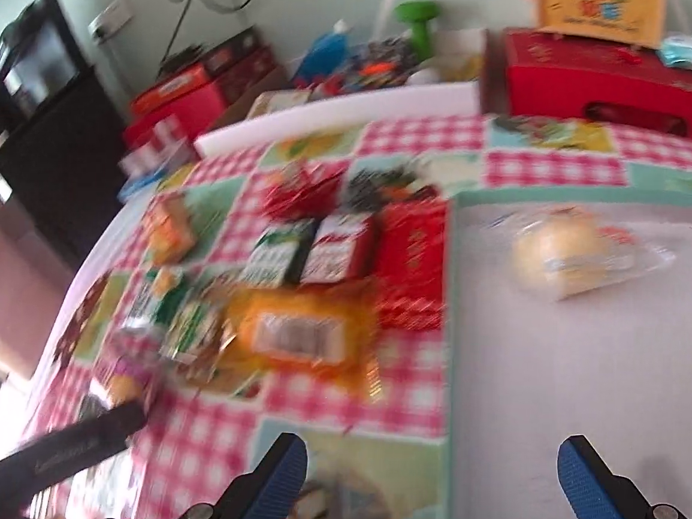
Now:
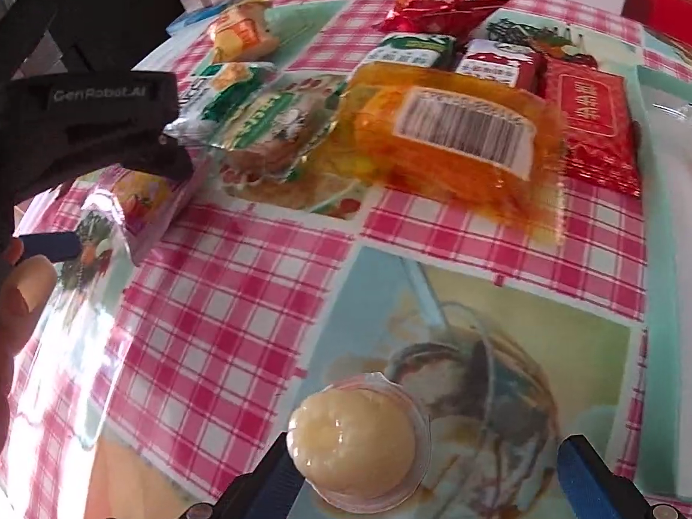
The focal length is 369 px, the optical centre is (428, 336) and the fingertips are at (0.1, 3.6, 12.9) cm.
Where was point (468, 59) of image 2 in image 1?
[316, 245]
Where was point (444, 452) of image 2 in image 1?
out of view
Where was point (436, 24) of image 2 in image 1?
[297, 211]
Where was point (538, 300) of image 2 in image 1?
[372, 440]
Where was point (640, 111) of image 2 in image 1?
[452, 247]
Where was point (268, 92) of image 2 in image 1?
[191, 299]
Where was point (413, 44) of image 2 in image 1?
[280, 239]
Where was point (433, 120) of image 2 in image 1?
[275, 337]
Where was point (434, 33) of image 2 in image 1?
[295, 221]
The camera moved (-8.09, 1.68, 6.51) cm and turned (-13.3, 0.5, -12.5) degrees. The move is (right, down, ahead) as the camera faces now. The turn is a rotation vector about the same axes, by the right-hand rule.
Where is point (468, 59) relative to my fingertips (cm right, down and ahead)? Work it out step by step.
Match in image 1: (316, 245)
Lens distortion: too large to triangulate
Depth ≈ 15.9 cm
Right of the camera ≈ 2.1 cm
Down from the camera ≈ -15.1 cm
Offset = (right, down, depth) − fingertips = (2.1, -15.1, 15.9) − (0.1, 3.6, 12.9) = (2.0, -18.7, 3.0) cm
If I closed now, would that point be between the fingertips? no
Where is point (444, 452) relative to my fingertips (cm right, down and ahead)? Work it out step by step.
Match in image 1: out of view, so can't triangulate
Depth ≈ 12.2 cm
Right of the camera ≈ 0.5 cm
Down from the camera ≈ 4.0 cm
Offset = (right, down, depth) − fingertips = (0.5, 4.0, 12.2) − (0.1, 3.6, 12.9) = (0.4, 0.4, -0.7) cm
If I closed now, would that point be between the fingertips? yes
